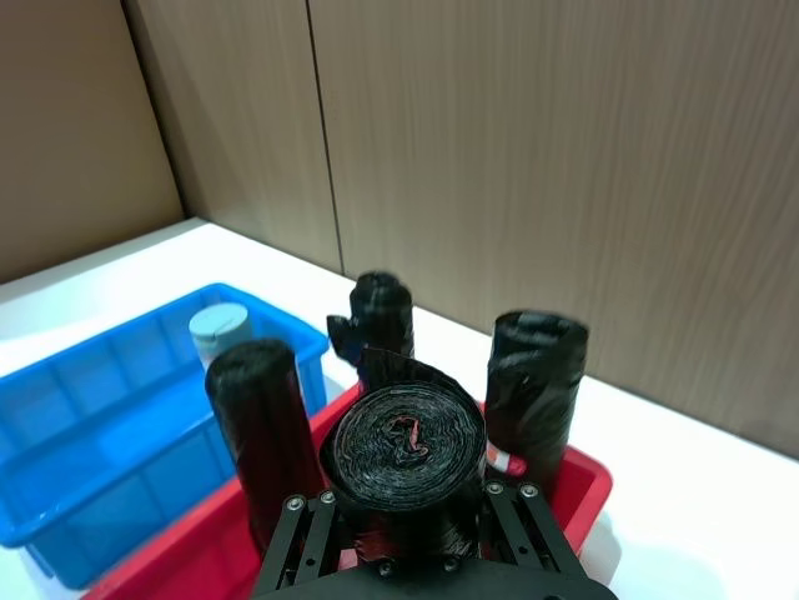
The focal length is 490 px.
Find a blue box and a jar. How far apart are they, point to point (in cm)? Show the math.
Blue box: pixel (88, 413), depth: about 42.7 cm
Jar: pixel (221, 335), depth: about 39.8 cm
Offset in the image plane: about 14.6 cm
Depth offset = 42.7 - 39.8 = 2.9 cm
Total distance = sqrt(offset in the image plane^2 + depth offset^2) = sqrt(14.6^2 + 2.9^2) = 14.9 cm
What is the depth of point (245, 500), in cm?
28.5
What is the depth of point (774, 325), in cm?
32.0
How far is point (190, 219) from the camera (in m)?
0.848
